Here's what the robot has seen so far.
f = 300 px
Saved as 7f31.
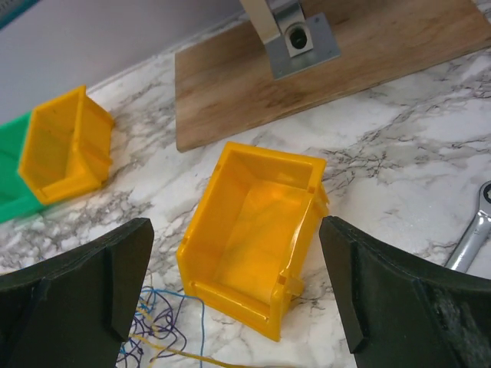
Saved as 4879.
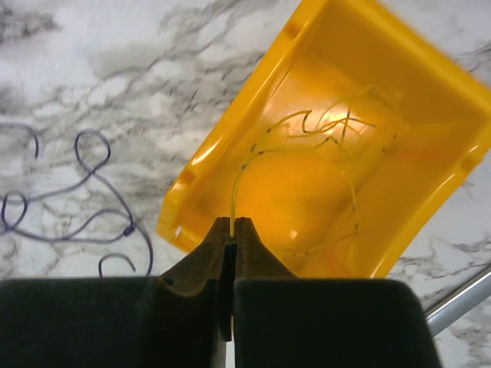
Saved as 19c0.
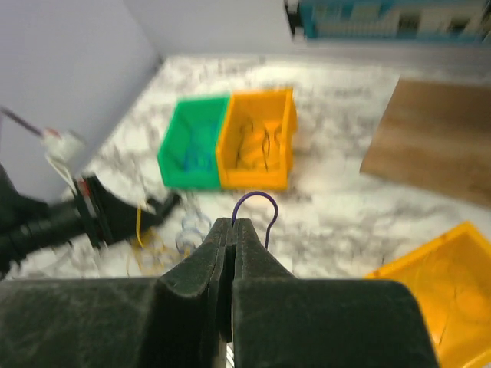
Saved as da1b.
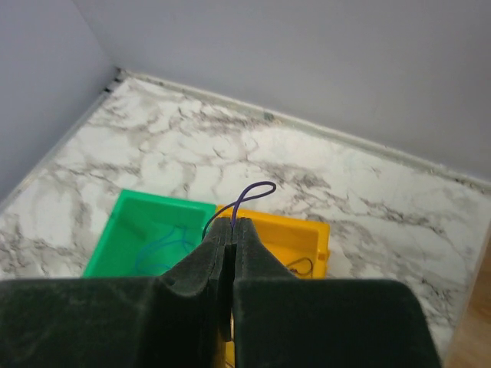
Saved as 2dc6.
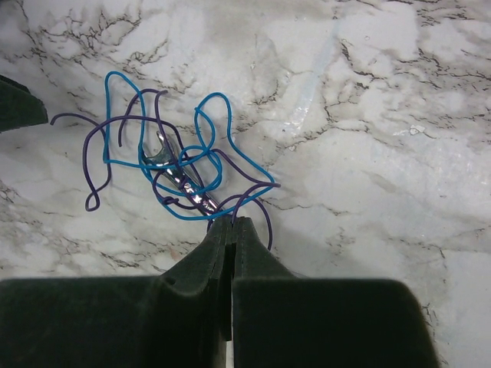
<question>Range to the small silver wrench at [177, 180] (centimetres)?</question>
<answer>19.0 centimeters</answer>
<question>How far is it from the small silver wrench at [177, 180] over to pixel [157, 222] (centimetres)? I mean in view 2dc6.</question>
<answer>3.3 centimeters</answer>
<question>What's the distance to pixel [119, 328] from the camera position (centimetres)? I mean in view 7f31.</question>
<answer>11.3 centimeters</answer>
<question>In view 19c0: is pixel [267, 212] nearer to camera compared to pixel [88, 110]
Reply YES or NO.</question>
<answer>YES</answer>
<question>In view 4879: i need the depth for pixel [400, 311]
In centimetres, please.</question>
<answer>3.1 centimeters</answer>
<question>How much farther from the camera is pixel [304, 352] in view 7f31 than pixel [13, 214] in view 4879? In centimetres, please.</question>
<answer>6.8 centimeters</answer>
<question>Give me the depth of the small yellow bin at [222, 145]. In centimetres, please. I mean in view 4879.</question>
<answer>15.3 centimeters</answer>
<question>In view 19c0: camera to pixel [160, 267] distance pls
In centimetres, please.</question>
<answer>52.8 centimeters</answer>
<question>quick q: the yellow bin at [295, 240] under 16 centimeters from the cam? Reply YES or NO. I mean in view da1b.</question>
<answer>NO</answer>
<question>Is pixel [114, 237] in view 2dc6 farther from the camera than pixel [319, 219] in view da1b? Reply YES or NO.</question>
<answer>NO</answer>
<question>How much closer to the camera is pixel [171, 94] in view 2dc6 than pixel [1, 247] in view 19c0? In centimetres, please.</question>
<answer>14.2 centimeters</answer>
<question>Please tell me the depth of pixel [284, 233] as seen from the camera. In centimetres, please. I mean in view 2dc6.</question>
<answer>18.1 centimeters</answer>
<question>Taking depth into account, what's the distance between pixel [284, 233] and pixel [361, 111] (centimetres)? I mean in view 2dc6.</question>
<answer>8.2 centimeters</answer>
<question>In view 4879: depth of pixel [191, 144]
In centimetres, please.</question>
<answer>22.9 centimeters</answer>
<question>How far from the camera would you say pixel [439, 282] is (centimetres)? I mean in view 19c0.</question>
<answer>38.7 centimeters</answer>
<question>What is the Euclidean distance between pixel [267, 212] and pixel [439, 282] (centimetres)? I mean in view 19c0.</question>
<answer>26.4 centimeters</answer>
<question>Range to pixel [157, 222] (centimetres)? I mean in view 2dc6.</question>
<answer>19.9 centimeters</answer>
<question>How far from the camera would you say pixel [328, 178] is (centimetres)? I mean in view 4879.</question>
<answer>22.8 centimeters</answer>
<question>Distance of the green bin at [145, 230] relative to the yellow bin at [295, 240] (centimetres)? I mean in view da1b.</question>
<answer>19.8 centimeters</answer>
